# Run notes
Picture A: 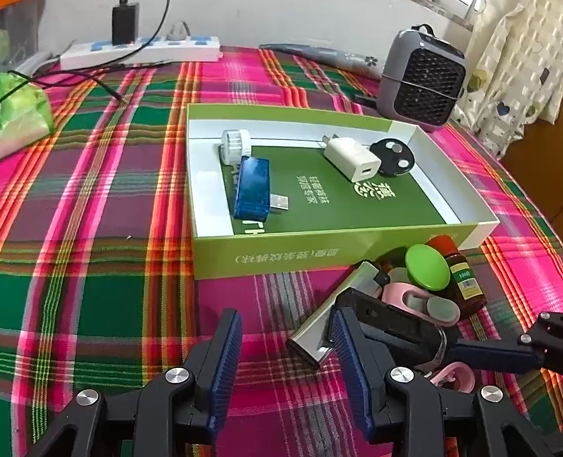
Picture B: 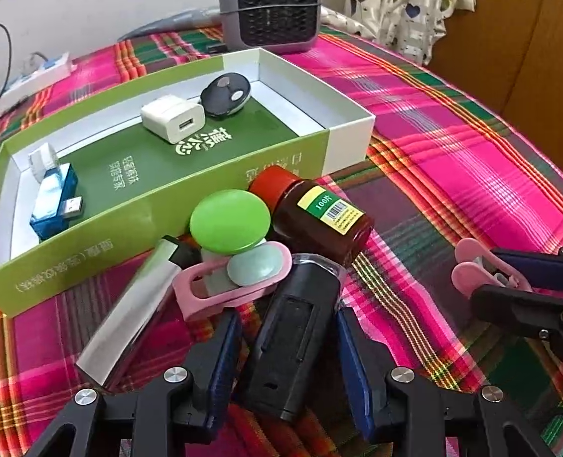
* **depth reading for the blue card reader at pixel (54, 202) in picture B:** 14.4 cm
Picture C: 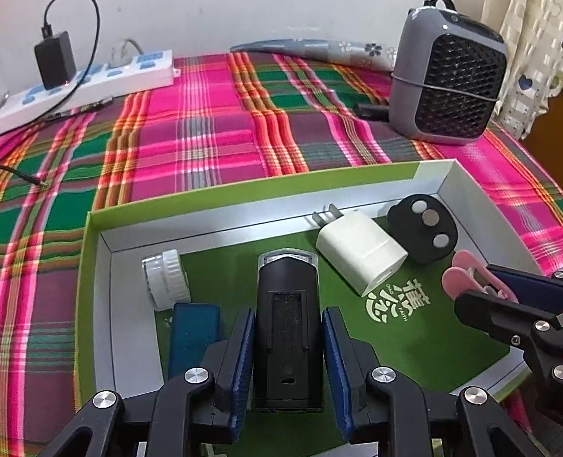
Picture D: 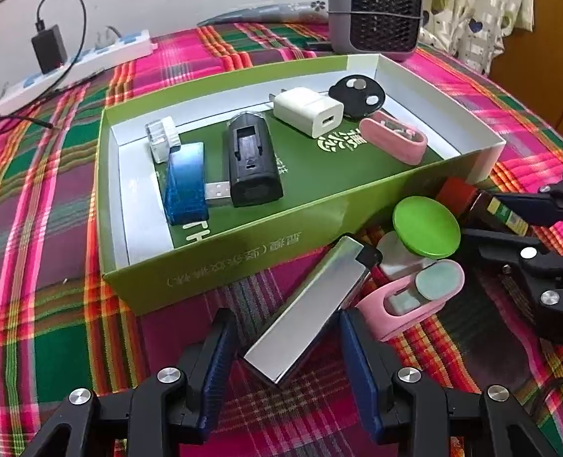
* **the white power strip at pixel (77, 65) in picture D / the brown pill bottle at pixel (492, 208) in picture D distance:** 47.2 cm
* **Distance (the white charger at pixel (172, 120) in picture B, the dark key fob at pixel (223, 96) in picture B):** 4.9 cm
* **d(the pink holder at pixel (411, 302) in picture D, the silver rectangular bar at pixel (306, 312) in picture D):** 4.2 cm
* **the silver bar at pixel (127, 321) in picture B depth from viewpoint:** 11.3 cm
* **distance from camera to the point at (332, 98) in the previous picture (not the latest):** 31.0 cm
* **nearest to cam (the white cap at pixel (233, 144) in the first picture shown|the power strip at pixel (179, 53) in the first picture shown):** The white cap
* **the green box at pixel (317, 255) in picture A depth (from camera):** 17.1 cm
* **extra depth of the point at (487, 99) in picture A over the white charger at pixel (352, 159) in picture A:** 35.0 cm
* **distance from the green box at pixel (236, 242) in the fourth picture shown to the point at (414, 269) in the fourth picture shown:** 7.9 cm
